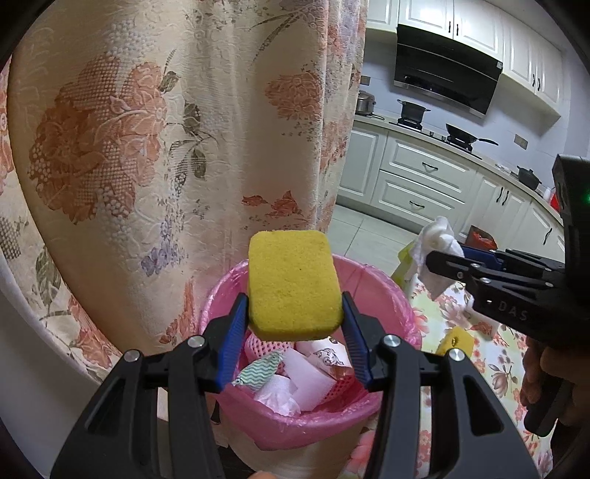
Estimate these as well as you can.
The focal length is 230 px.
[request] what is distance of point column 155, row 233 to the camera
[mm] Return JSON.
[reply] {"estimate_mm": 132}
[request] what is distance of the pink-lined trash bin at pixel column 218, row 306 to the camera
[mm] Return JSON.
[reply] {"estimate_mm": 246}
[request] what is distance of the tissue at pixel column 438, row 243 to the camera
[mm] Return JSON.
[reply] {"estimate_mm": 155}
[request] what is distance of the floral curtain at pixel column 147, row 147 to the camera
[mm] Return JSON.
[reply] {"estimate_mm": 105}
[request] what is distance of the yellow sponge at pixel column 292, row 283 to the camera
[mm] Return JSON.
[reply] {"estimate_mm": 115}
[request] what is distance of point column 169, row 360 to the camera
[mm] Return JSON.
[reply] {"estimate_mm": 64}
